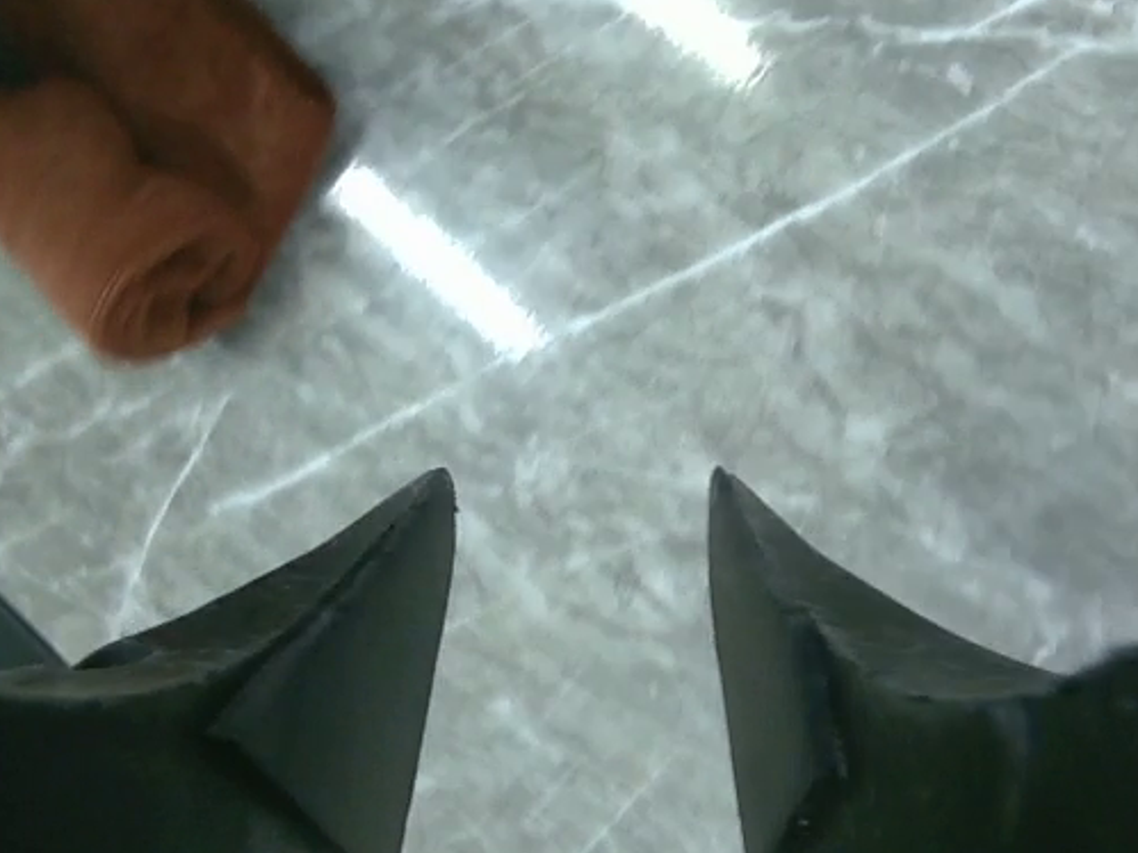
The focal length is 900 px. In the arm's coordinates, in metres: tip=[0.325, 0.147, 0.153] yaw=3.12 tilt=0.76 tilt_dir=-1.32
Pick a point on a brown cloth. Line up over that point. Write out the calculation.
Brown cloth: at (142, 181)
Going straight down, the gripper lands at: (709, 375)
Gap right in the picture ≈ -0.171 m
Gap up in the picture ≈ 0.062 m
Picture right, in the arm's axes = (cos(yaw), sin(yaw)) = (cos(3.12), sin(3.12)) = (-1.000, 0.022)
Picture up, in the arm's axes = (-sin(yaw), cos(yaw)) = (-0.022, -1.000)
Move = gap right × picture right + gap up × picture up = -0.171 × (-1.000, 0.022) + 0.062 × (-0.022, -1.000) = (0.170, -0.066) m
Goal = tip + move = (0.325, 0.147) + (0.170, -0.066) = (0.495, 0.081) m
Length of the move = √(0.170² + (-0.066)²) = 0.182 m
Lined up before moving (within 0.02 m)? 0.182 ≥ 0.02, so no
